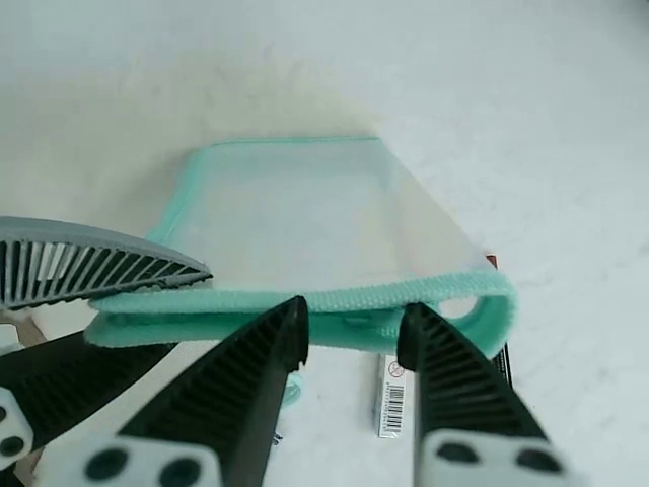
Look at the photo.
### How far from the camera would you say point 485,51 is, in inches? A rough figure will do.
~12 in.

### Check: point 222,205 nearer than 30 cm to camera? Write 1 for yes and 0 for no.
1

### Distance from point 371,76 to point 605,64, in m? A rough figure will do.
~0.16 m.

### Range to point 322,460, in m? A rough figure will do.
~0.29 m.

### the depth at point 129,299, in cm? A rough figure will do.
~16 cm.

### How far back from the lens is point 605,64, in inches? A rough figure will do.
~12 in.

